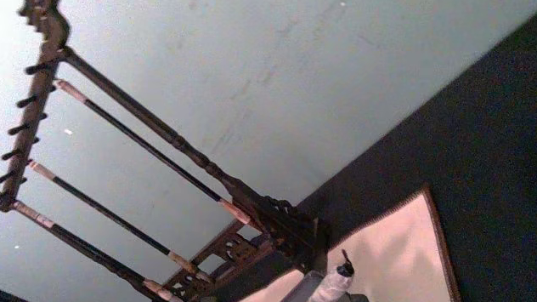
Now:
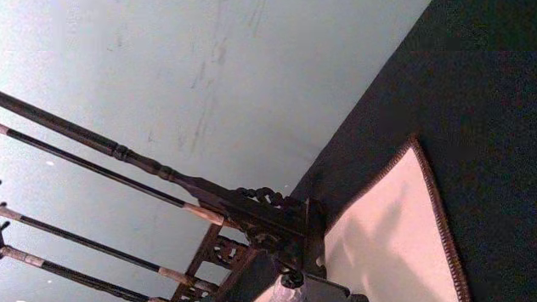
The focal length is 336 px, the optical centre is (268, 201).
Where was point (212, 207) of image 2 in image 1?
[243, 206]
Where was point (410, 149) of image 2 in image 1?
[421, 195]
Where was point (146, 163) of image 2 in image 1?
[198, 157]
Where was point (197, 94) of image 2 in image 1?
[235, 105]
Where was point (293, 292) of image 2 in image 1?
[346, 279]
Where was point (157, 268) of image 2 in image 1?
[167, 252]
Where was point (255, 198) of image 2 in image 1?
[277, 207]
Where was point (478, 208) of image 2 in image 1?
[474, 249]
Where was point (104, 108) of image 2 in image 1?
[144, 96]
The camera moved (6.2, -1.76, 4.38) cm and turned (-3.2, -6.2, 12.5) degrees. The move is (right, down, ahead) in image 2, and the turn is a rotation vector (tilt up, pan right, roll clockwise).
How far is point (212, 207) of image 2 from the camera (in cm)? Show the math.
Same point in image 1: (243, 206)
Lens distortion: small
Corrected for the turn = (243, 206) rotated by (3.2, 6.2, -12.5) degrees = (279, 189)
Disparity in x = 279 − 212 = 67 px
Pixels from centre = 279 − 268 = 11 px
Depth = (focal length × move right − pixels from centre × move ahead) / disparity = (336 × 6.2 − 11 × 4.38) / 67 = (2083.2 − 48.18) / 67 = 2035.02 / 67 = 30.4 cm
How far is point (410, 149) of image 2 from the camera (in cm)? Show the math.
Same point in image 1: (421, 195)
Lens distortion: small
Corrected for the turn = (421, 195) rotated by (3.2, 6.2, -12.5) degrees = (461, 136)
Disparity in x = 461 − 410 = 51 px
Pixels from centre = 461 − 268 = 193 px
Depth = (focal length × move right − pixels from centre × move ahead) / disparity = (336 × 6.2 − 193 × 4.38) / 51 = (2083.2 − 845.34) / 51 = 1237.86 / 51 = 24.3 cm
